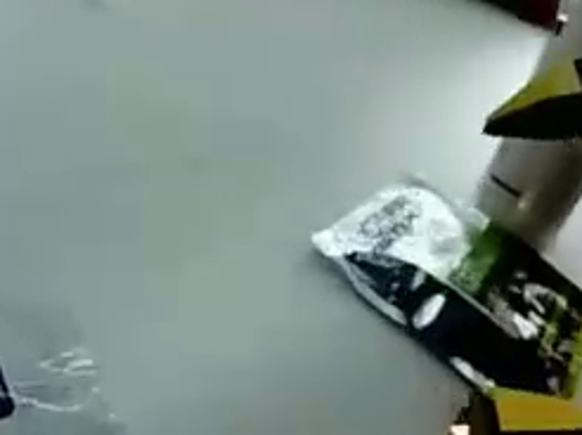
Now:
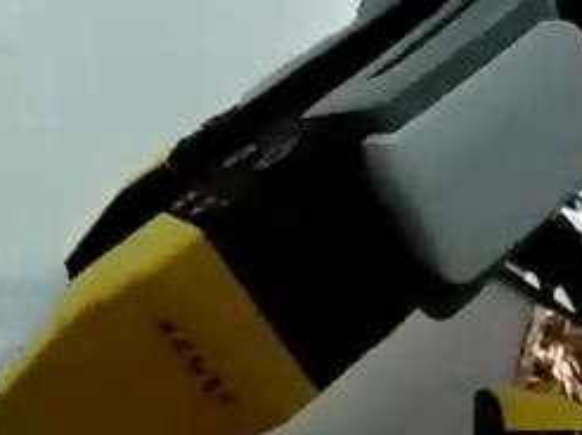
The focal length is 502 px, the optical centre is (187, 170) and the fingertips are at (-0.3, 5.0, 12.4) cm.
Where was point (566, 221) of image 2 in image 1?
[513, 325]
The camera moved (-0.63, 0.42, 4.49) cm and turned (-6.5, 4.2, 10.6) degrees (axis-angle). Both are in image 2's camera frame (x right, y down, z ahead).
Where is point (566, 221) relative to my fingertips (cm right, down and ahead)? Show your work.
Match in image 1: (513, 325)
Lens distortion: too large to triangulate
Depth ≈ 17.2 cm
Right of the camera ≈ 16.5 cm
Down from the camera ≈ 2.2 cm
From the fingertips = (right, down, depth) - fingertips = (16.5, 2.2, 17.2) - (-0.3, 5.0, 12.4) = (16.8, -2.8, 4.8) cm
Between the fingers? no
